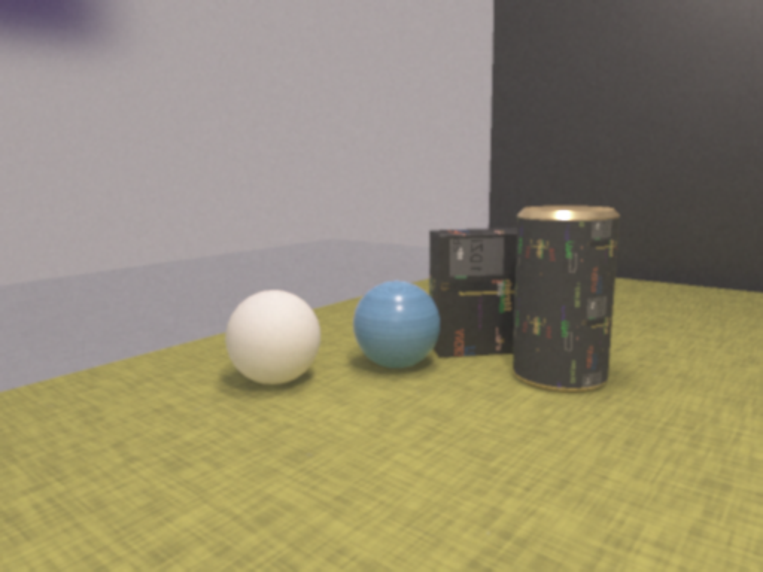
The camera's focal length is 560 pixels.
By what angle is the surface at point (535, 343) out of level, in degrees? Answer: 90
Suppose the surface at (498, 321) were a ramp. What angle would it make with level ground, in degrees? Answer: 90
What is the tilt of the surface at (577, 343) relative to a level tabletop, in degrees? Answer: 90
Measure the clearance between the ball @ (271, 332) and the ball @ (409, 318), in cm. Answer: 2.7
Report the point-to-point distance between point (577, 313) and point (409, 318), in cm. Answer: 11.3
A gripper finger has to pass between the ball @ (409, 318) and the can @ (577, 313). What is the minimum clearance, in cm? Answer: 5.5
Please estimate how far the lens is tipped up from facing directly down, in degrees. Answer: 79
